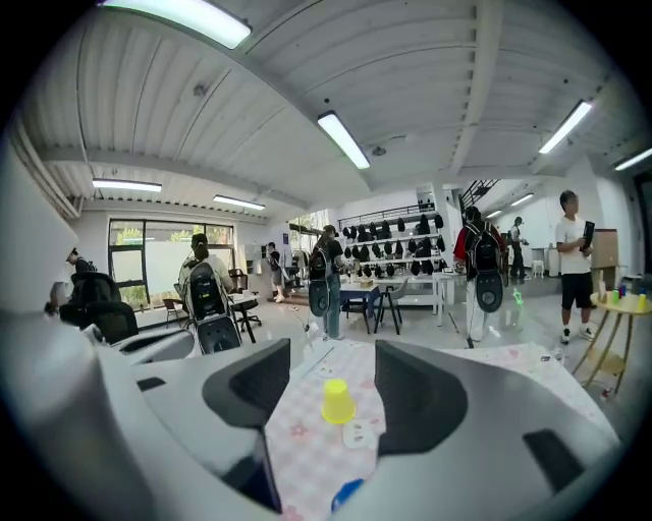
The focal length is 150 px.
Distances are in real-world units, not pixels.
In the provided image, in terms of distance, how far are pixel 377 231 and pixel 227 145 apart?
9.723 ft

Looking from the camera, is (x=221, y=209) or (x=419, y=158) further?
(x=221, y=209)

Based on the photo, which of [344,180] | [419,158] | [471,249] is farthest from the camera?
[344,180]

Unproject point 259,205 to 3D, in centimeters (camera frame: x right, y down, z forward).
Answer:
(-158.3, -136.8, 318.6)

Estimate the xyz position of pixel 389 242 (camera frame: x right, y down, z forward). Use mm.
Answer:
(1169, -436, 2844)

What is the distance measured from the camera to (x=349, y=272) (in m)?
2.75

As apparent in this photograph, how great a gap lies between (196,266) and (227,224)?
407.9cm

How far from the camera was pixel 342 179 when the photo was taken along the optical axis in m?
3.12

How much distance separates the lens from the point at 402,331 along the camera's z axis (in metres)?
2.07

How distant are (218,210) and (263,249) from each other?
184.1 cm

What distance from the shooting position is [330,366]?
427mm

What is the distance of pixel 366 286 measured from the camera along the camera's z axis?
2309 millimetres

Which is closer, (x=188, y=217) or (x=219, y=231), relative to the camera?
(x=188, y=217)

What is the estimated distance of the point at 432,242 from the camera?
255.0 cm

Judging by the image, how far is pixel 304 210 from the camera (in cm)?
445.1

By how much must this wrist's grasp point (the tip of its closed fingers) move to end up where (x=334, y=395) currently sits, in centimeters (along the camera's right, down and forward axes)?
(1.8, 19.6, 13.6)

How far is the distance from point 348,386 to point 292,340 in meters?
2.10

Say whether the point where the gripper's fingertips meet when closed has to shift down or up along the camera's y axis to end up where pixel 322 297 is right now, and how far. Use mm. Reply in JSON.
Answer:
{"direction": "down", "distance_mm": 347}

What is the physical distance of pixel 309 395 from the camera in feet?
1.03

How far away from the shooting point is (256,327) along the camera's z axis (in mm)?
2660

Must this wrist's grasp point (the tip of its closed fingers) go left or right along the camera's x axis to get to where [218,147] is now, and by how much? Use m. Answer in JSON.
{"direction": "left", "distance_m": 1.572}

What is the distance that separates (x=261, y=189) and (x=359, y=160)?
221.2 centimetres

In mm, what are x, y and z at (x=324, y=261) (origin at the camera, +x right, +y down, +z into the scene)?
(-55, -50, 1829)

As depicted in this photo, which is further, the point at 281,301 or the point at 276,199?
the point at 281,301

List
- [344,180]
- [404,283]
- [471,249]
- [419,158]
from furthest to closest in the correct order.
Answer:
[344,180] → [419,158] → [404,283] → [471,249]

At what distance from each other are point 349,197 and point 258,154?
2.41 metres

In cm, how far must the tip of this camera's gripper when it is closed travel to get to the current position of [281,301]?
467.9
